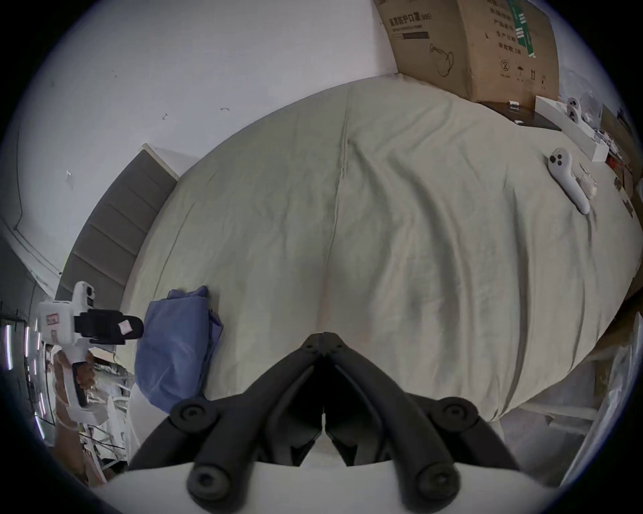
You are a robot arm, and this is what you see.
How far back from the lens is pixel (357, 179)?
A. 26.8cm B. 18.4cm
A
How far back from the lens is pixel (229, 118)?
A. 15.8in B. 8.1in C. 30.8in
C
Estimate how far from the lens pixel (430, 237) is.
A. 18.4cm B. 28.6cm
A
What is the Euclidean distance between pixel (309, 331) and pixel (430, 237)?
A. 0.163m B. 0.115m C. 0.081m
A
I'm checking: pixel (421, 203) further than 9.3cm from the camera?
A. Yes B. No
A
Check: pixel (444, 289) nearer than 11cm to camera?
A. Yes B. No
B
